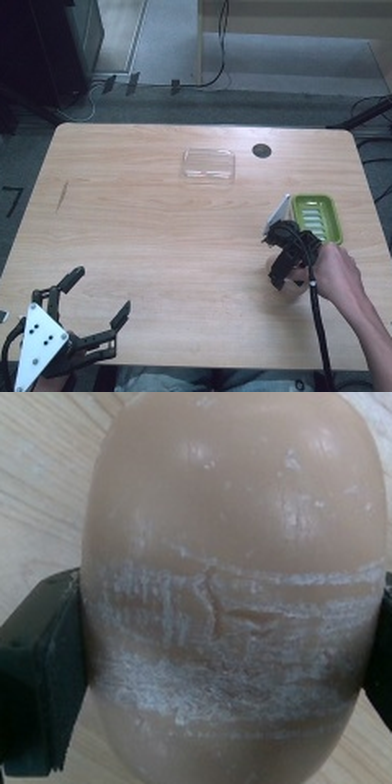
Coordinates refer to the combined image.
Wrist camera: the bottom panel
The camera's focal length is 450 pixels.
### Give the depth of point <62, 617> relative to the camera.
77 mm

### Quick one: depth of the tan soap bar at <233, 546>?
68 mm

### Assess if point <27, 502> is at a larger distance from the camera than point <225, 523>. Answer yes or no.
Yes

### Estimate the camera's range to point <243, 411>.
67 mm

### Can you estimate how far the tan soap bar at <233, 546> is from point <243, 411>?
20 mm

